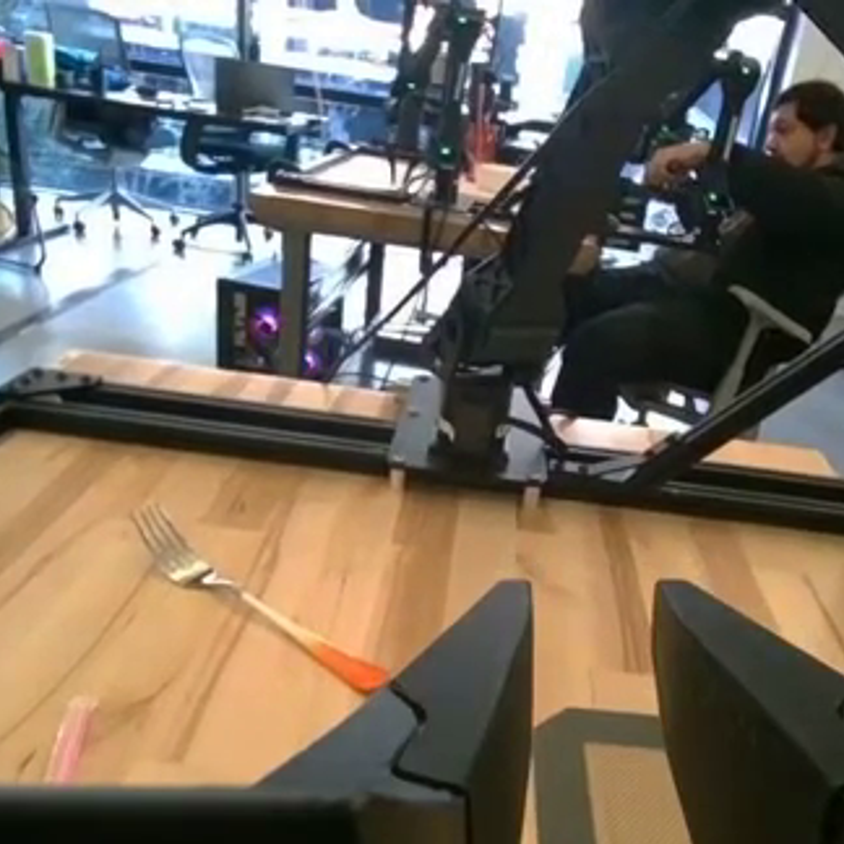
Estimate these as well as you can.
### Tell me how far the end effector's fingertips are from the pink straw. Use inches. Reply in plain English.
The gap is 15.3 in.

